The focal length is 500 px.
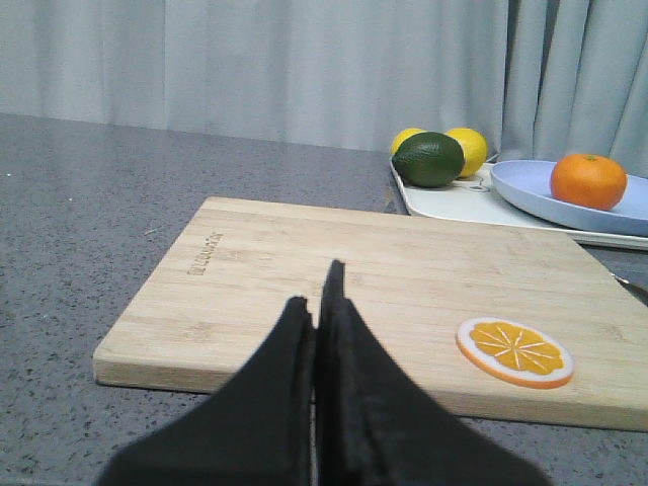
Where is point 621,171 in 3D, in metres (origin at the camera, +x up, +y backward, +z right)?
(0.052, -0.531, 0.314)

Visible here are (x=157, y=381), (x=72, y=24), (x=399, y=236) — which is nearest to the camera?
(x=157, y=381)

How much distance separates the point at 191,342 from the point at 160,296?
50 millimetres

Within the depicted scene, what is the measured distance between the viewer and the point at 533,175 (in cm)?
64.8

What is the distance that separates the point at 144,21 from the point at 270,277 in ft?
1.819

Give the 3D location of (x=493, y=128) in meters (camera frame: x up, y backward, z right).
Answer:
(0.142, -0.766, 0.259)

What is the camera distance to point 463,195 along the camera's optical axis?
1.927ft

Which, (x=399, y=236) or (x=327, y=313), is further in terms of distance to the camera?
(x=399, y=236)

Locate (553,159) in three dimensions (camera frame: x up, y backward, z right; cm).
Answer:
(9.8, -80.3, 36.7)

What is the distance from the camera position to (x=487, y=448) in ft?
0.206

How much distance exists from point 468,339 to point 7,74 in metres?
0.770

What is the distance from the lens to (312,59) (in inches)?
28.82

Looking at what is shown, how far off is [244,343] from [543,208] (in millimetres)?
372

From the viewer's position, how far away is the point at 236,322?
0.265 meters

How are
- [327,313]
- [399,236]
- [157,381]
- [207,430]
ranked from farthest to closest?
[399,236], [157,381], [327,313], [207,430]

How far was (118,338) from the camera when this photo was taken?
0.794 feet

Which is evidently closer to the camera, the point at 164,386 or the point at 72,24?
the point at 164,386

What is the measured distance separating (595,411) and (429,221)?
23.2 centimetres

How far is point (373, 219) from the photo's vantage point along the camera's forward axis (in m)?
0.438

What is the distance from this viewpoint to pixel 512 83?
75.2cm

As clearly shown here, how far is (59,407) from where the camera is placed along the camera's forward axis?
217mm

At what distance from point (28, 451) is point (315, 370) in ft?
0.490
